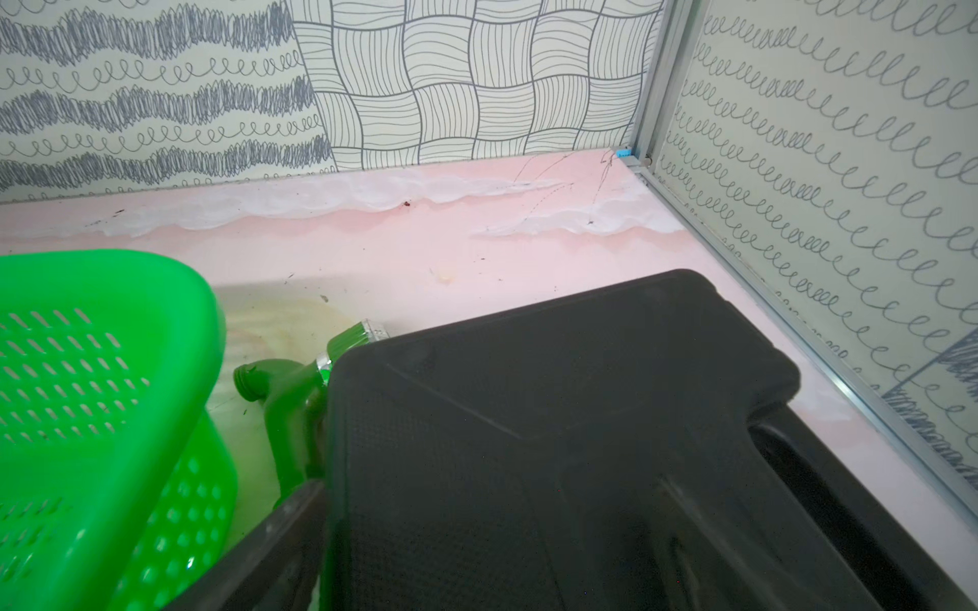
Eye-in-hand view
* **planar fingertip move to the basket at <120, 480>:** left by 80 millimetres and up by 21 millimetres
